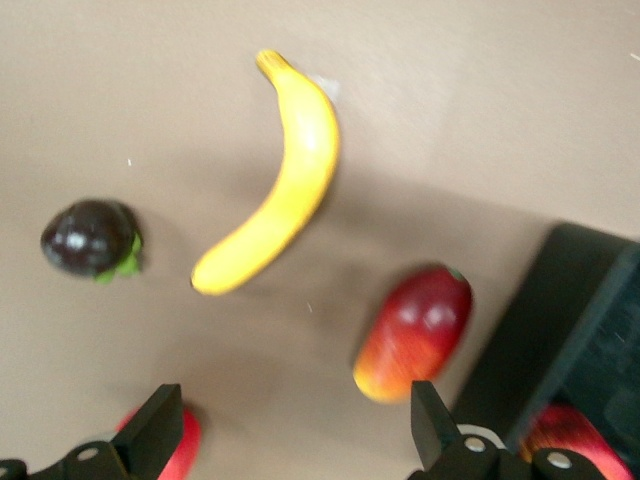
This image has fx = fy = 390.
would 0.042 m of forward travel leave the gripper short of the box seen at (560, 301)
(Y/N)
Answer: Y
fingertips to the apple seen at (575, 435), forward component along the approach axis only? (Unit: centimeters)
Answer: 12.2 cm
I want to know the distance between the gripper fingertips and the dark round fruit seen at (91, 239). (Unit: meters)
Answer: 0.209 m
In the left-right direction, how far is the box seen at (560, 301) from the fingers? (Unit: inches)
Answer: 6.3 in right
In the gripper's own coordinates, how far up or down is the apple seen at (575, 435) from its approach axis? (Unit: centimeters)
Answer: 9.5 cm down
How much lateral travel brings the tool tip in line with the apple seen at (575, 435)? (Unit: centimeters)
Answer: 20.3 cm right
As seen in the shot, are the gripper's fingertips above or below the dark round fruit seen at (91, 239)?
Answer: below
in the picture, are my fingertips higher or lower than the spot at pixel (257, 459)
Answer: higher
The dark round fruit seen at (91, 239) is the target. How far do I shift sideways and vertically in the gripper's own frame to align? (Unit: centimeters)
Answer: 16.0 cm left, 5.5 cm up
